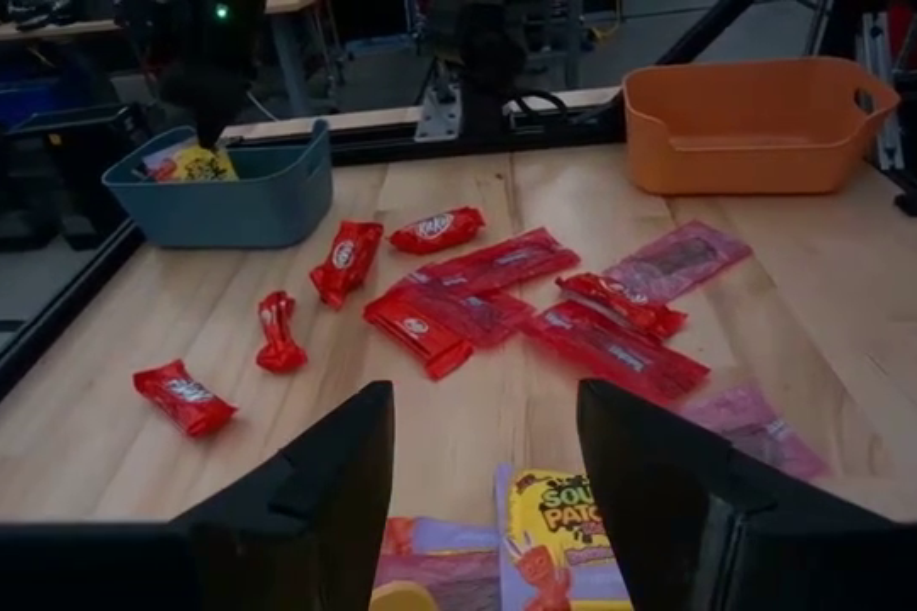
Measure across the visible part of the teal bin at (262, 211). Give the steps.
Physical span ≈ 20.0 cm
Opposite edges: (115, 193), (332, 182)
Span in the image = √((332 − 115)² + (193 − 182)²) = 217 px
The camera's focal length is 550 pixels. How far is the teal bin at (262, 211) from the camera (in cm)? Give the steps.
Distance from the camera = focal length × physical span / span in the image = 550 × 20.0 / 217 = 50.7 cm
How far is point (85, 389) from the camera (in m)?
0.405
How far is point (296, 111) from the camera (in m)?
2.754
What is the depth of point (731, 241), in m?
0.438
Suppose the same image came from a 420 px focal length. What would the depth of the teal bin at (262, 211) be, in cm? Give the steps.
Distance from the camera = focal length × physical span / span in the image = 420 × 20.0 / 217 = 38.7 cm
